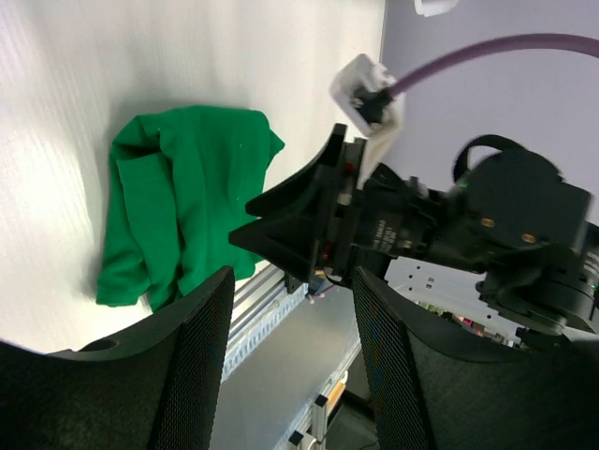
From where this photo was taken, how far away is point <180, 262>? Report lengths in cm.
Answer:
33.5 centimetres
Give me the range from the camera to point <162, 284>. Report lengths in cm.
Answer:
34.3 centimetres
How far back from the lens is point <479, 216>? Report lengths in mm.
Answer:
197 millimetres
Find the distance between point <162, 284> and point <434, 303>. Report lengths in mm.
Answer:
374 millimetres
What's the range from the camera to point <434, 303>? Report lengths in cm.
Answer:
52.6 centimetres
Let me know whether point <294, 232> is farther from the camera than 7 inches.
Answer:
yes
